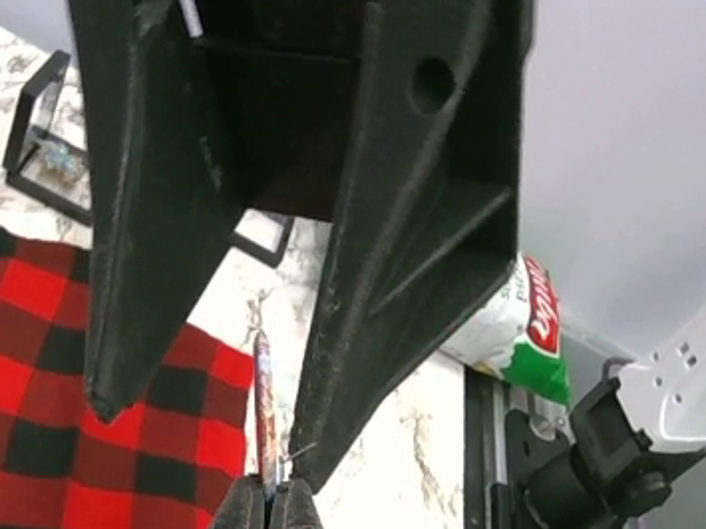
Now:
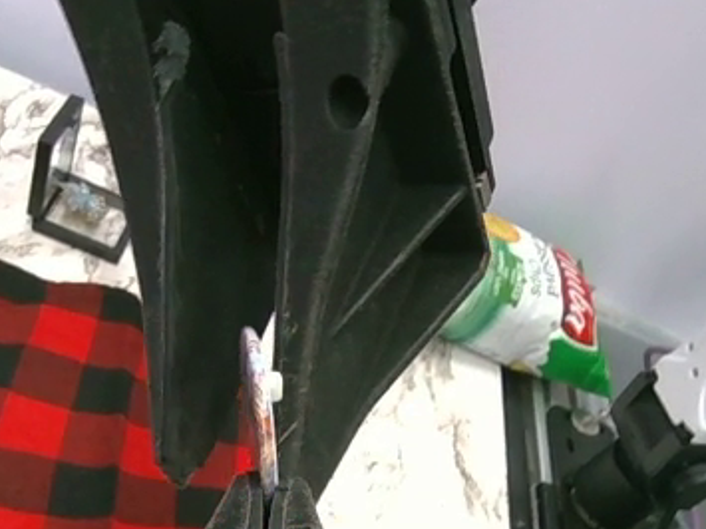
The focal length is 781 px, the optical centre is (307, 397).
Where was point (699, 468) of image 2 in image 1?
[653, 476]
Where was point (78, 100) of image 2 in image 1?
[63, 56]
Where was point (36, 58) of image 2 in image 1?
[23, 15]
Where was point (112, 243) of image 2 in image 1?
[86, 206]
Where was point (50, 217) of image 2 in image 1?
[25, 173]
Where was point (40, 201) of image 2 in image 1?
[16, 156]
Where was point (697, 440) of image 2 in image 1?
[654, 448]
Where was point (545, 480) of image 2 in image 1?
[501, 480]
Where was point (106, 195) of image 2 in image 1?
[84, 158]
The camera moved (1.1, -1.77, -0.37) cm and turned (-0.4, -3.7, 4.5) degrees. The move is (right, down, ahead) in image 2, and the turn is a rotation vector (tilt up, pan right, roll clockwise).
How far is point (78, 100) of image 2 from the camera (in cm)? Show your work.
In image 1: (63, 56)
Lens distortion: small
With the camera's turn undone = (63, 56) rotated by (0.4, 3.7, -4.5) degrees = (91, 74)
Disparity in y = 74 − 100 = -26 px
Pixels from centre = 74 − 397 = -323 px
Depth = (focal length × move down − pixels from centre × move ahead) ÷ disparity = (781 × (-1.77) − (-323) × (-0.37)) ÷ (-26) = (-1382.37 − 119.51) ÷ (-26) = -1501.88 ÷ (-26) = 57.8 cm
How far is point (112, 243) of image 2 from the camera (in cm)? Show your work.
In image 1: (86, 206)
Lens distortion: small
With the camera's turn undone = (86, 206) rotated by (0.4, 3.7, -4.5) degrees = (125, 219)
Disparity in y = 219 − 243 = -24 px
Pixels from centre = 219 − 397 = -178 px
Depth = (focal length × move down − pixels from centre × move ahead) ÷ disparity = (781 × (-1.77) − (-178) × (-0.37)) ÷ (-24) = (-1382.37 − 65.86) ÷ (-24) = -1448.23 ÷ (-24) = 60.3 cm
